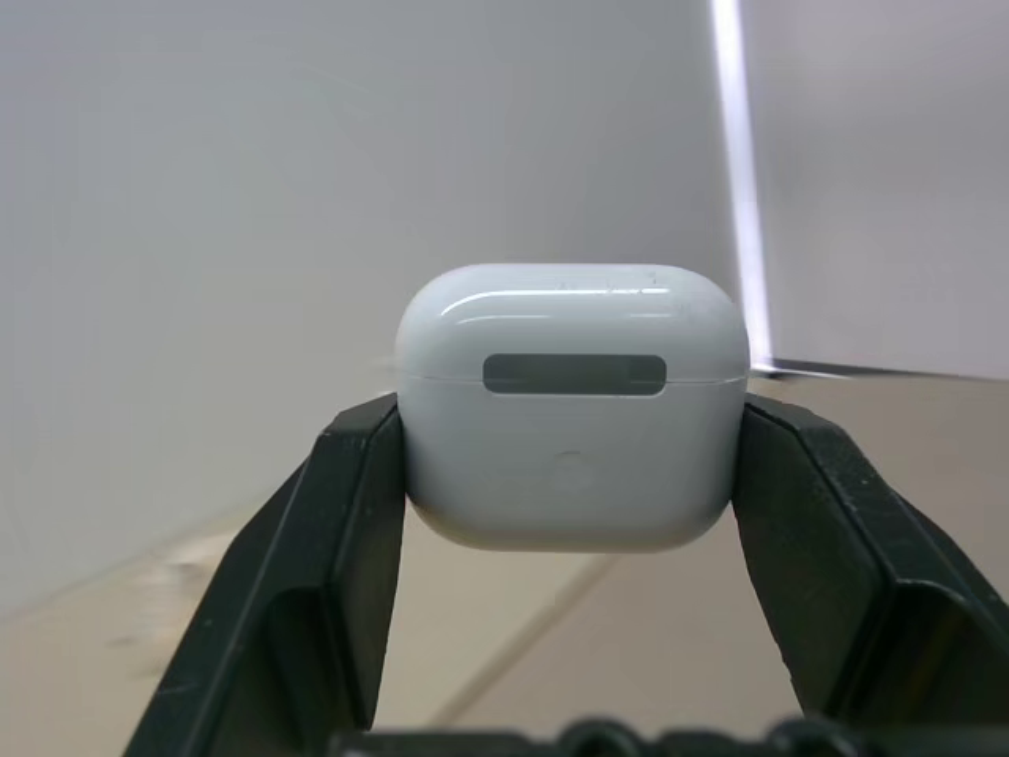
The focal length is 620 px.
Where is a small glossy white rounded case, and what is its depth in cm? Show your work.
Location: (573, 393)
Endpoints: (399, 407), (741, 407)
Span in the image = 741 − 399 = 342 px
Physical span ≈ 4.7 cm
Distance = focal length × physical span / span in the image = 620 × 4.7 / 342 = 8.5 cm
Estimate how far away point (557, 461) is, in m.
0.085
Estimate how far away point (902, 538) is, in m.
0.061
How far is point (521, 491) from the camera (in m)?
0.086
